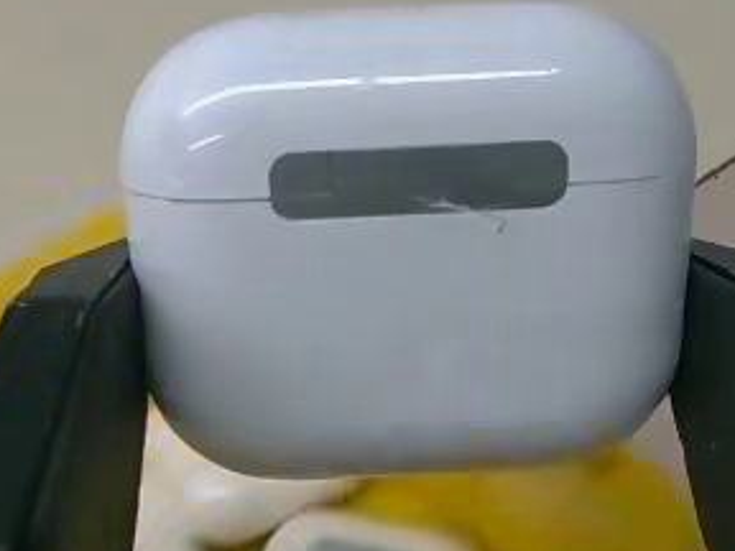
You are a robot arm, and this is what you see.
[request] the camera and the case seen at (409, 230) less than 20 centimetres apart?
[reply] Yes
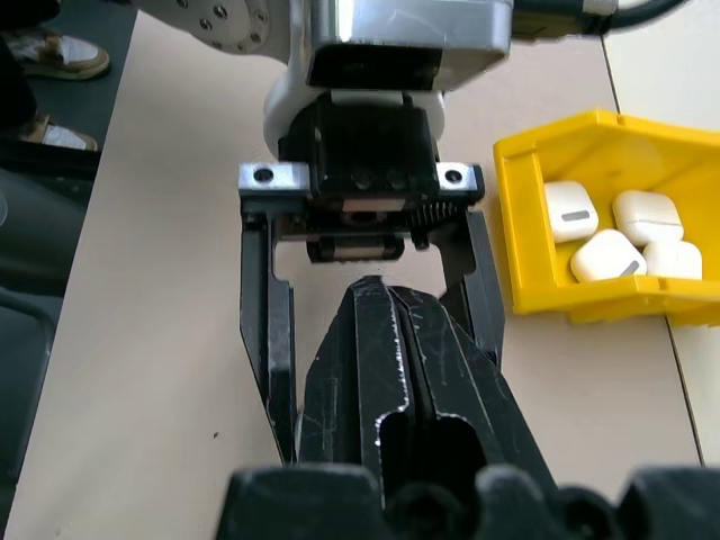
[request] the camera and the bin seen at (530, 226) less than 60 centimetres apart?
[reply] Yes
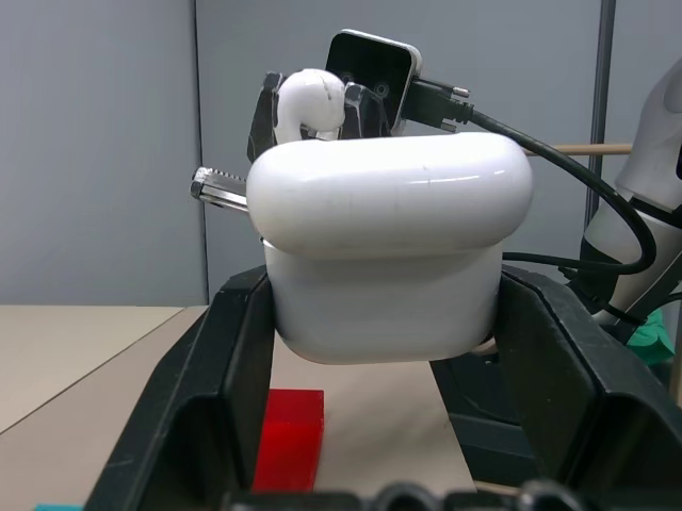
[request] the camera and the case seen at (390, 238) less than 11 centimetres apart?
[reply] Yes
